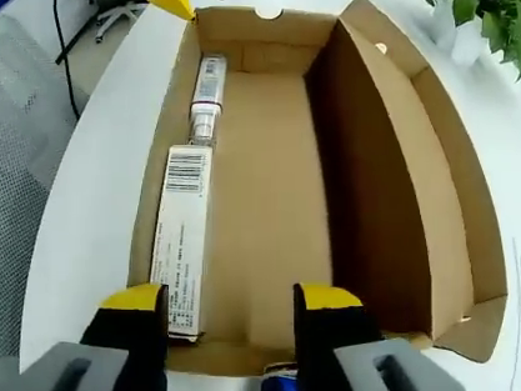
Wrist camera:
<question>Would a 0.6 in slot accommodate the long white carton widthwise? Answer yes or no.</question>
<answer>No</answer>
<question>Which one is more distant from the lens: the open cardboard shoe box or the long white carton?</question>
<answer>The open cardboard shoe box</answer>
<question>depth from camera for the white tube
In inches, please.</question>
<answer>Approximately 9.5 in</answer>
